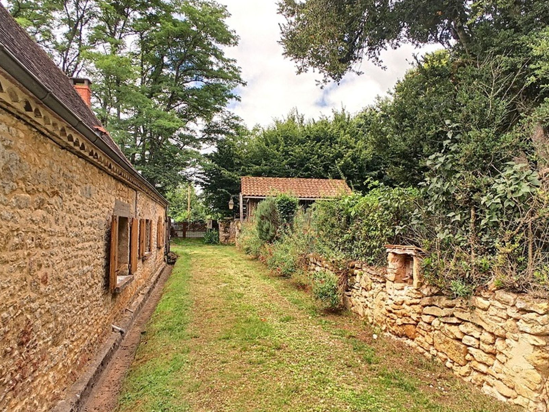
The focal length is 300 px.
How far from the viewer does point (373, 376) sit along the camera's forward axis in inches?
148

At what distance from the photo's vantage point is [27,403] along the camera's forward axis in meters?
2.47

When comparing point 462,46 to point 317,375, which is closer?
point 317,375

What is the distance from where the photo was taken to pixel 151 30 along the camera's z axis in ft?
68.7

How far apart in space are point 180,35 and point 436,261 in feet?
75.9

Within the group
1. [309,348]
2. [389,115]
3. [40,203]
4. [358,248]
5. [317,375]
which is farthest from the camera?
[389,115]

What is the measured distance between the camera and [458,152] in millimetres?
4271

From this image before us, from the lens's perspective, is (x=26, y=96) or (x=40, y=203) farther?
(x=40, y=203)

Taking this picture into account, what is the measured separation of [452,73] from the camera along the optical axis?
27.6 feet

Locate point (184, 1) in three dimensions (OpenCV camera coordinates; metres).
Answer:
(-6.24, -14.14, 21.38)

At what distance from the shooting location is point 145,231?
8.53 metres

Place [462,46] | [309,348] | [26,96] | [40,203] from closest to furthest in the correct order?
[26,96]
[40,203]
[309,348]
[462,46]

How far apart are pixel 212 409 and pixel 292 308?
3.68 metres

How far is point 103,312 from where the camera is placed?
4661 millimetres

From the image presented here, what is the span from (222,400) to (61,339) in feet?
6.15

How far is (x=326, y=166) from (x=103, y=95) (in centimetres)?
1592

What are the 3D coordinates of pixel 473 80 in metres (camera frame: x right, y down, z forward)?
(4.67, -2.92, 7.00)

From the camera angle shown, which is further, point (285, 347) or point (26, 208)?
point (285, 347)

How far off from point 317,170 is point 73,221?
2114 centimetres

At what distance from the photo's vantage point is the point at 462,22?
837 centimetres

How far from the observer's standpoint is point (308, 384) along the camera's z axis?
359 centimetres

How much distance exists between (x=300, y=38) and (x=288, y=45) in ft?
1.86

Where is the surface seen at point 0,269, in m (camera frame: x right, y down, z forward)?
(-2.02, 0.48, 2.21)
